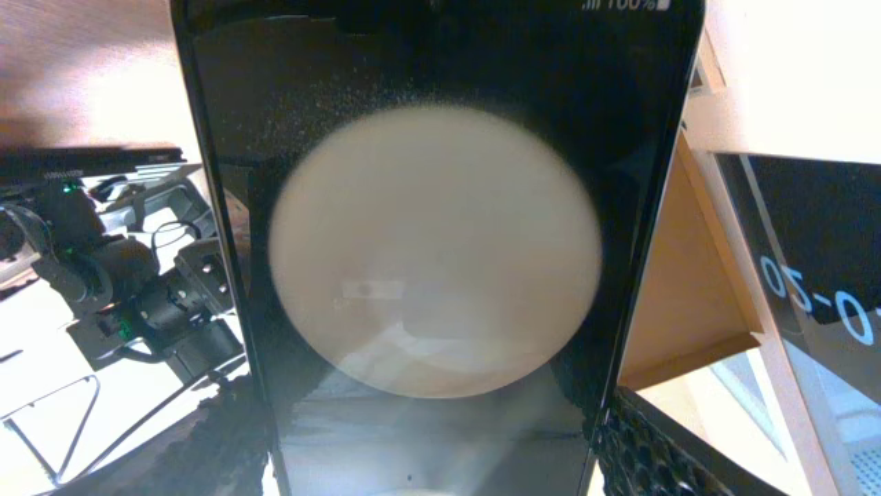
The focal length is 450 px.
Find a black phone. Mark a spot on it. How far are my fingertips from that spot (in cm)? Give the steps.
Where the fingertips would meet: pixel (437, 407), depth ~ 9.5 cm
Black phone: pixel (570, 69), depth ~ 6.6 cm
Ahead = object depth - fingertip depth = 6.6 - 9.5 = -2.9 cm
Right of the fingertips ~ 2.0 cm
Down from the fingertips ~ -6.0 cm
Total distance = sqrt(ahead**2 + right**2 + down**2) = sqrt((-2.9)**2 + 2.0**2 + (-6.0)**2) = 7.0 cm
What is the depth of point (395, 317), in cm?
7.9
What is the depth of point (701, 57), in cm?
66.6
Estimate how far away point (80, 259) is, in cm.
44.0
